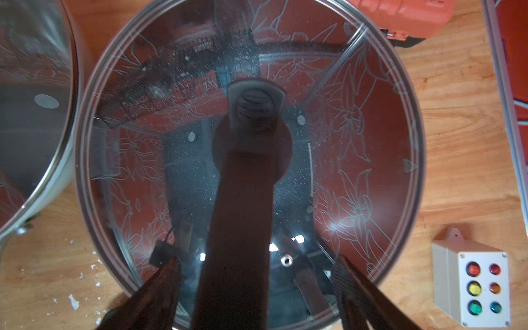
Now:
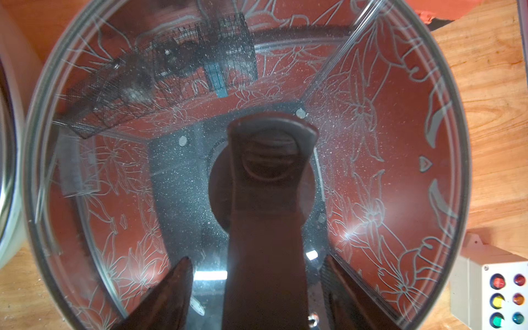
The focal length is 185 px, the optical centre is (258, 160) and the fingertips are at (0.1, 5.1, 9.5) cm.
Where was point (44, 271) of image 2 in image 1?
[87, 222]
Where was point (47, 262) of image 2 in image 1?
[89, 216]
